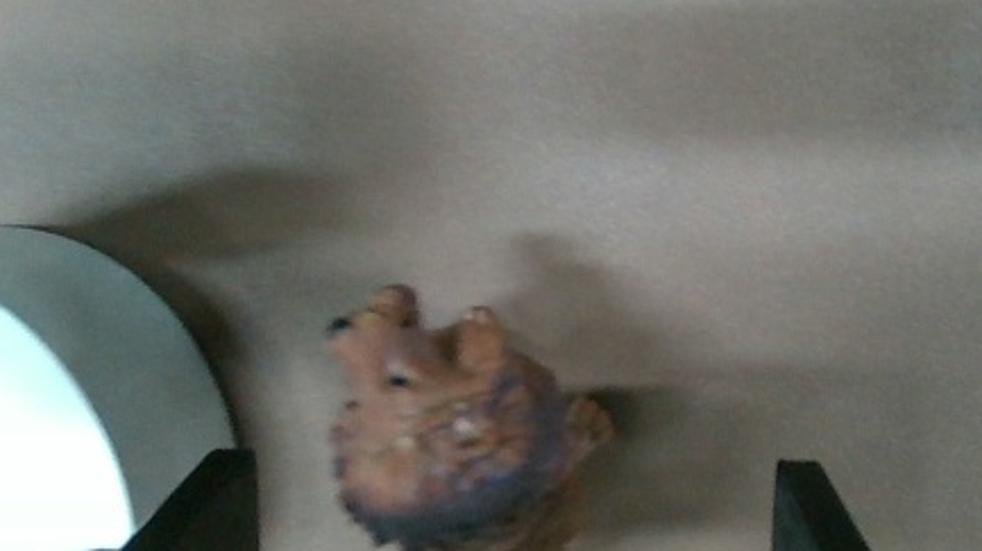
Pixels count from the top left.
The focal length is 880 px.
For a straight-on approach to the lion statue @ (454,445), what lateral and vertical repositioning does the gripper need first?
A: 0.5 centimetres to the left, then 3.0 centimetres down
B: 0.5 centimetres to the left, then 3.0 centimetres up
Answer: B
